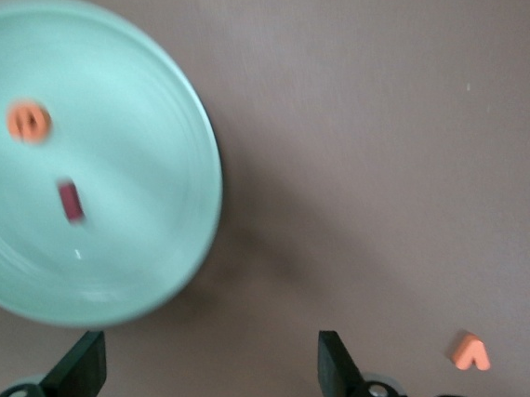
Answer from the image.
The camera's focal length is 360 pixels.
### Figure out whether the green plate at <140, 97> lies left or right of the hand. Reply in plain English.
Relative to the end effector, the green plate at <140, 97> falls on the left.

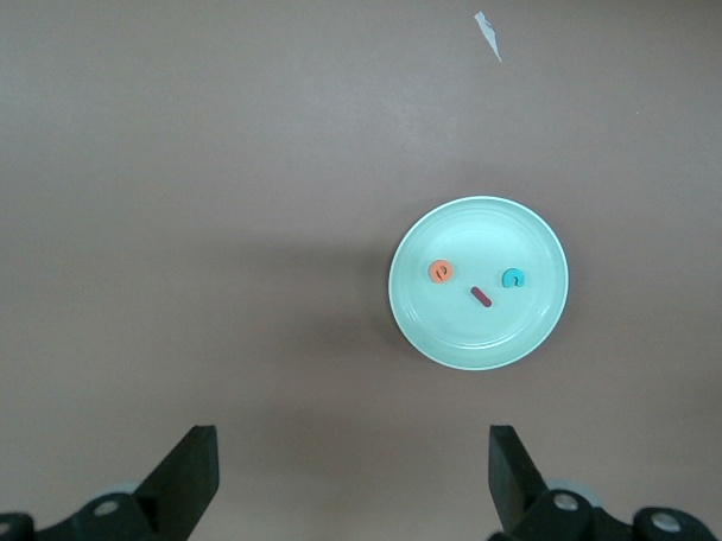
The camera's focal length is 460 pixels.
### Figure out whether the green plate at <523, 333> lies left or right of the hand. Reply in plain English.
Relative to the end effector, the green plate at <523, 333> falls on the right.

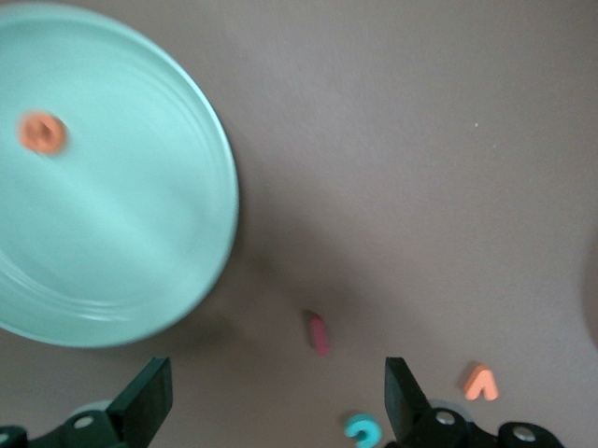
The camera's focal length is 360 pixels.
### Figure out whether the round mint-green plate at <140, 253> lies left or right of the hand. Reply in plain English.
Relative to the end effector, the round mint-green plate at <140, 253> falls on the left.

